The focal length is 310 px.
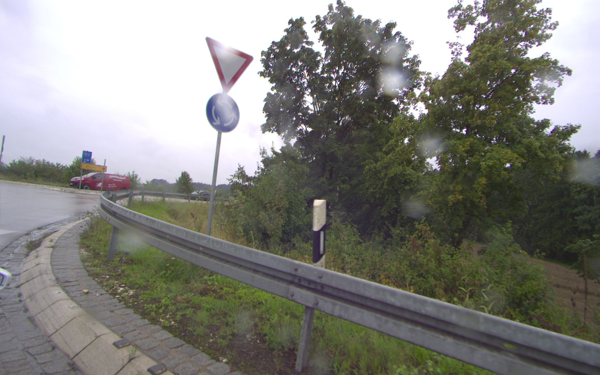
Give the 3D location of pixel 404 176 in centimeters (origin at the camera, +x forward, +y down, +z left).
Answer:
(1280, -79, -426)

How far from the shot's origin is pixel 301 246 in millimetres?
7711

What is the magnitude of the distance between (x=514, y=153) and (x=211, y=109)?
6323 millimetres

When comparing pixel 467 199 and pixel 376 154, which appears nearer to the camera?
pixel 467 199

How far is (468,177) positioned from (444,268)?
348cm

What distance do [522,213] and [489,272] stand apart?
3.52 meters

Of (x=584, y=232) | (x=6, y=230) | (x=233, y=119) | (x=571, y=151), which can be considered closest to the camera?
(x=233, y=119)

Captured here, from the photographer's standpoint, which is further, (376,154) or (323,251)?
(376,154)

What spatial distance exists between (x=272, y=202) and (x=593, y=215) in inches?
3735

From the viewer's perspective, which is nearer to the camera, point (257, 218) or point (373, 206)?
point (257, 218)

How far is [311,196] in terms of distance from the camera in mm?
12923

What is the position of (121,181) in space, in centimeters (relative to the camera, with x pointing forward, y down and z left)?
(3048, -136, 1783)

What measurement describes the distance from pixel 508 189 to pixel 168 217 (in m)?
11.8

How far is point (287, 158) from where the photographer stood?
13.8 m

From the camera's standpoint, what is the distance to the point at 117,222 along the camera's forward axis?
4.45 m

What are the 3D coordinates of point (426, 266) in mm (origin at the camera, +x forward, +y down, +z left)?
(6305, 1390, -2550)

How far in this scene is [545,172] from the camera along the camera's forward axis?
708cm

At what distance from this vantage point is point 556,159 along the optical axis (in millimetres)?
6820

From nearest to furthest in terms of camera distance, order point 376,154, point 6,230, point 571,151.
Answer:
1. point 6,230
2. point 571,151
3. point 376,154

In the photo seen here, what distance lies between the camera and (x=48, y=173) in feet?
123

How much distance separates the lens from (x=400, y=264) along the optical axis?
21.2 feet

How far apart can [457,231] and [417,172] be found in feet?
16.3

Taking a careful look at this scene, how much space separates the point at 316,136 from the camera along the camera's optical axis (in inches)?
634
